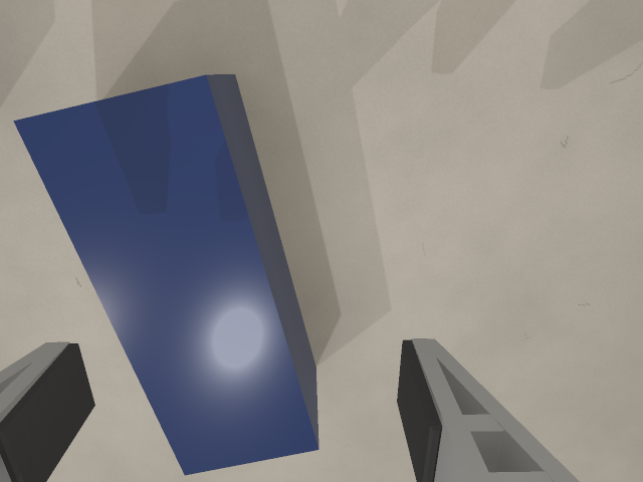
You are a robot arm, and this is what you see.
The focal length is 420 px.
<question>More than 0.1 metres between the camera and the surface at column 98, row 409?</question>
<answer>yes</answer>
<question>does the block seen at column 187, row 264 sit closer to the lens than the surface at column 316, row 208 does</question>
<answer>yes</answer>
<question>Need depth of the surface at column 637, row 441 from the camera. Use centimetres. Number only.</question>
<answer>20.8</answer>
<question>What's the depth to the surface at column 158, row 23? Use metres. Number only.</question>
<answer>0.132</answer>
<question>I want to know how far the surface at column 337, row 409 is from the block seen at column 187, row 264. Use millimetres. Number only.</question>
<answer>114</answer>
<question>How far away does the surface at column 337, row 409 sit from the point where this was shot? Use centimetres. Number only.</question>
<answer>19.4</answer>
